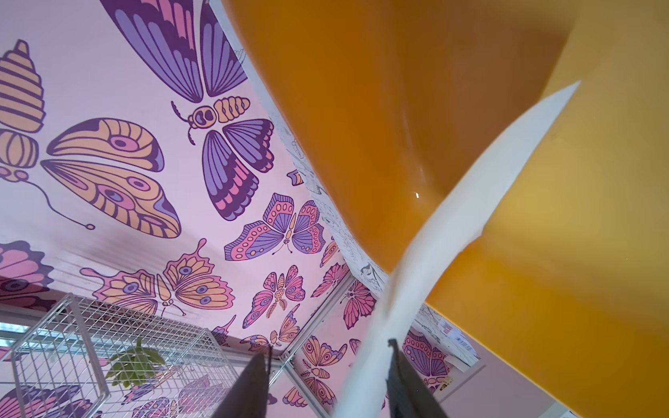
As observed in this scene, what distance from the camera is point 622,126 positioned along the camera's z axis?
0.108 m

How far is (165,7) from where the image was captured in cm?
28.7

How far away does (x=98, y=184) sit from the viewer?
0.320 m

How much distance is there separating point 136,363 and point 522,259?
41.6 centimetres

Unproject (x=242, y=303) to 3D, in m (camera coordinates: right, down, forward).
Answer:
(-0.231, 0.220, 0.658)

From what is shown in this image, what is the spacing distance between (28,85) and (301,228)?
1.656ft

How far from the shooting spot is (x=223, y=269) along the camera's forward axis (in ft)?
1.802

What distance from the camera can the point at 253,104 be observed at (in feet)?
1.364

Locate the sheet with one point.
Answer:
(467, 213)

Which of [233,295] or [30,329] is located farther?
[233,295]

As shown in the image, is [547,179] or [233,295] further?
[233,295]

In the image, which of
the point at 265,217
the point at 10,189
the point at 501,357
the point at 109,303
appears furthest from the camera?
the point at 265,217

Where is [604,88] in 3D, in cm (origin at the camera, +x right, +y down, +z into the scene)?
(10.0, -4.1, 10.4)

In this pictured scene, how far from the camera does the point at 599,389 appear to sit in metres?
0.156

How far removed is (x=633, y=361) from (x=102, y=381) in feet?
1.364

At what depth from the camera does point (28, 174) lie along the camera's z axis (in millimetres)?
271

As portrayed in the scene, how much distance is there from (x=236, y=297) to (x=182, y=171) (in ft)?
1.136

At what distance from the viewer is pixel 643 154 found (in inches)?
4.33
